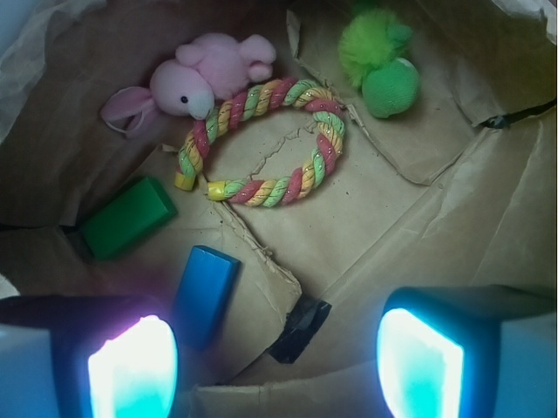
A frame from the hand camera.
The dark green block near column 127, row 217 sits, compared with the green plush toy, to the left in the photo.
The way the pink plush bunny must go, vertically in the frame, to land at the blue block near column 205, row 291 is down.
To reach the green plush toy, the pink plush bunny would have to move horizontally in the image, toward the right.
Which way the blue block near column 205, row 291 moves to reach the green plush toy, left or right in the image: right.
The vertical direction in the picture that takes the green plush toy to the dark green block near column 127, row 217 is down.
